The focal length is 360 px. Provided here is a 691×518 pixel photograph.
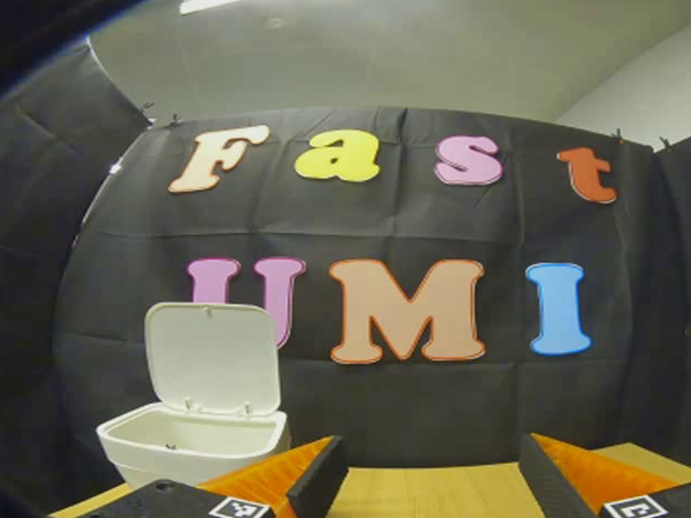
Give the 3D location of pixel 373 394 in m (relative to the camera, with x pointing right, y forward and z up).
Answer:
(0.051, 0.731, -0.346)

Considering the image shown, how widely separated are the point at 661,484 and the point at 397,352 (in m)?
0.72

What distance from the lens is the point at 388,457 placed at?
2.269 feet

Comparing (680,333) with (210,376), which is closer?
(210,376)

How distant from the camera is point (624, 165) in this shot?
78.4 cm

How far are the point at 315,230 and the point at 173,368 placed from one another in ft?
1.69

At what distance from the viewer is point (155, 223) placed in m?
0.92

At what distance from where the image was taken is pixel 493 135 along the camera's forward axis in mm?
929

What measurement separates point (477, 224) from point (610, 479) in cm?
80.1

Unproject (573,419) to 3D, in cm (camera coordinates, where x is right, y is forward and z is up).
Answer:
(53.6, 62.6, -44.3)

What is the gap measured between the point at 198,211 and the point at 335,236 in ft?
1.35

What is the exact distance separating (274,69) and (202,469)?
245.3 cm

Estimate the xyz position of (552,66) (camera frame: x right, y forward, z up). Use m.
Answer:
(1.164, 1.612, 1.463)

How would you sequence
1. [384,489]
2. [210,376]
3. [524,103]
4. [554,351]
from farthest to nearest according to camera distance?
[524,103]
[554,351]
[384,489]
[210,376]

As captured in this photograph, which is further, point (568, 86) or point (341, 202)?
point (568, 86)

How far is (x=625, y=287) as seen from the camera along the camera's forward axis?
0.67 metres

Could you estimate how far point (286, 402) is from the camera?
0.75 metres

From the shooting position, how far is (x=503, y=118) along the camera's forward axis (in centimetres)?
96.0

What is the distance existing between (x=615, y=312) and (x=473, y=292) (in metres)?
0.38

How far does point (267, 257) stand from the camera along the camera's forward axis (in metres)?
0.84

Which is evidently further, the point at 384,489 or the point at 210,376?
the point at 384,489

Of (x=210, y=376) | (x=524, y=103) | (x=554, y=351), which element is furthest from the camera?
(x=524, y=103)

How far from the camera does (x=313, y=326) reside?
2.560 feet
